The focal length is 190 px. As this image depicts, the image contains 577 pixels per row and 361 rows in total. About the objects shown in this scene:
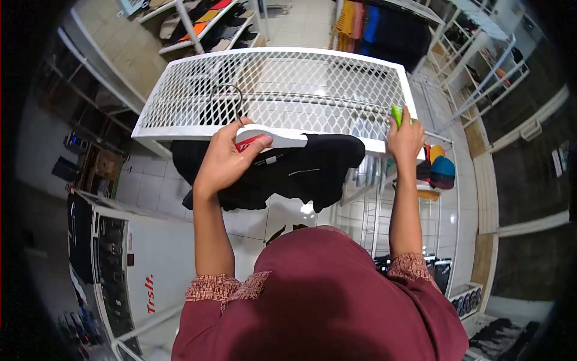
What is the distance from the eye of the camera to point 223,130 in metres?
0.26

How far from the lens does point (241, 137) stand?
0.28m

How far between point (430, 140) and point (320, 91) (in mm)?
1472

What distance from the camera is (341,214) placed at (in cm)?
144.4

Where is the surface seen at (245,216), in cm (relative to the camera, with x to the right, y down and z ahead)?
(-42.2, 28.8, 139.3)

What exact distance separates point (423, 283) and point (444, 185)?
0.93 m

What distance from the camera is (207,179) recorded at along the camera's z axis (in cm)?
24.8

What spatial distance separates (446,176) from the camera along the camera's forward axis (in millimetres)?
857

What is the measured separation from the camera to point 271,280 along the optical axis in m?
0.26

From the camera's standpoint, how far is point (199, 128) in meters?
0.45

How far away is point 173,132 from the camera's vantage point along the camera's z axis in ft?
1.39

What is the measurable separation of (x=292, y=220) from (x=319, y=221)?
22.3 centimetres

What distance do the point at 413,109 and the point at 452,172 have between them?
71.5 cm

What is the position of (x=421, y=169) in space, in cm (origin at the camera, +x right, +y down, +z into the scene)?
(71.6, -6.1, 91.4)

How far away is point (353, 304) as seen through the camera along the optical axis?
0.624 feet

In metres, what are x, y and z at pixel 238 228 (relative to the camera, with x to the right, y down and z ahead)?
(-0.477, 0.388, 1.376)
